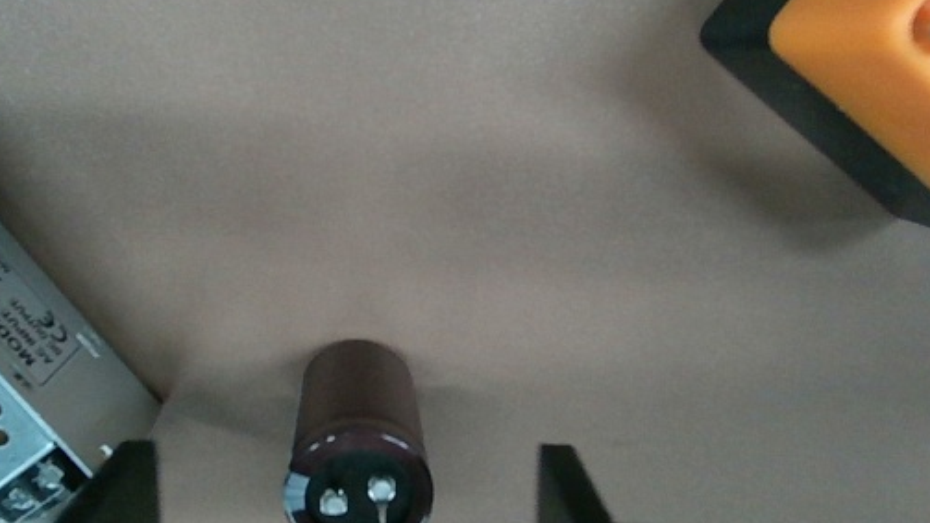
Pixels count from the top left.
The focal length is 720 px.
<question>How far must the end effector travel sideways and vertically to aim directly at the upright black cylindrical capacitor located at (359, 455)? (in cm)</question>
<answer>0.4 cm to the right, 1.9 cm up</answer>
